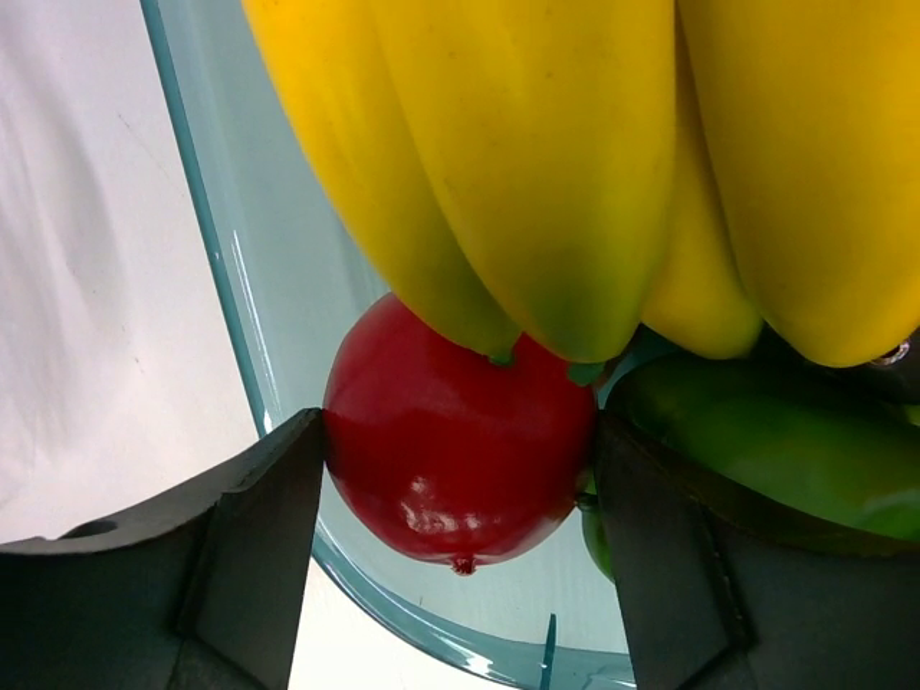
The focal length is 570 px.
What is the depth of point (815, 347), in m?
0.107
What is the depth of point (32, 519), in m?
0.328
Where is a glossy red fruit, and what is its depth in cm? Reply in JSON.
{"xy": [457, 453], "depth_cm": 12.1}
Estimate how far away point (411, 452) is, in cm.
12.2
